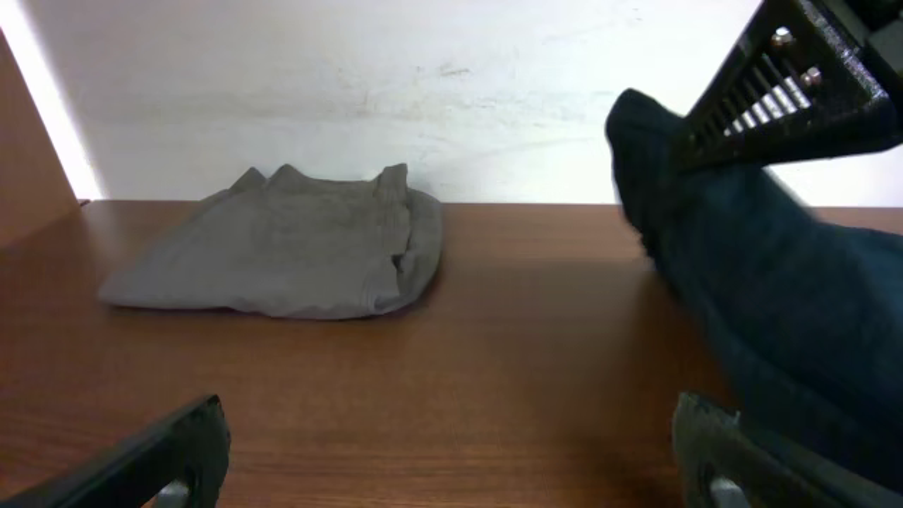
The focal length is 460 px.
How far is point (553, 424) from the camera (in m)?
0.305
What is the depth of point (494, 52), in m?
0.539
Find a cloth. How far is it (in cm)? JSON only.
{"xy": [305, 247], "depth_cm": 46.8}
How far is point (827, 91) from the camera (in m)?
0.174
